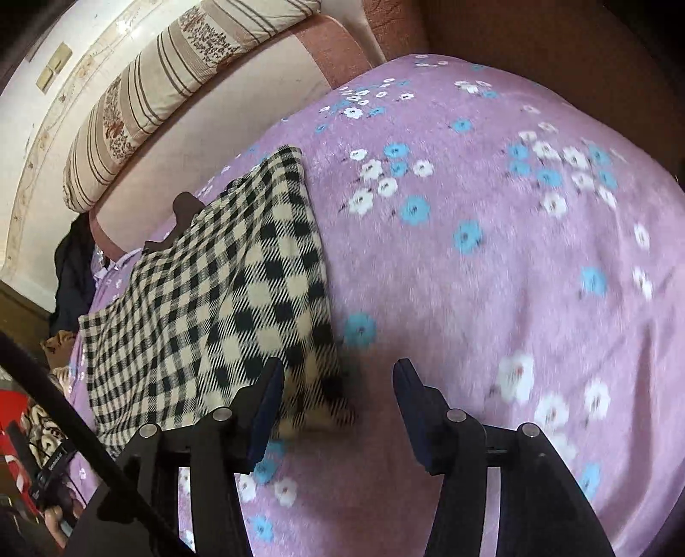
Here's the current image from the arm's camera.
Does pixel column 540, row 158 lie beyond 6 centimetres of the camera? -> Yes.
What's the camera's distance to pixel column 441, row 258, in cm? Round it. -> 15 centimetres from the camera.
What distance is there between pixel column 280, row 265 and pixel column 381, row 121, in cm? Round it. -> 22 centimetres or so.
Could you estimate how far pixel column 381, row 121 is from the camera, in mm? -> Close to 248 millimetres.
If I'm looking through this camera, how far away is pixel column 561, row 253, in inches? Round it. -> Close to 4 inches.
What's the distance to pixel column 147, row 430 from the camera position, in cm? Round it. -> The depth is 6 centimetres.
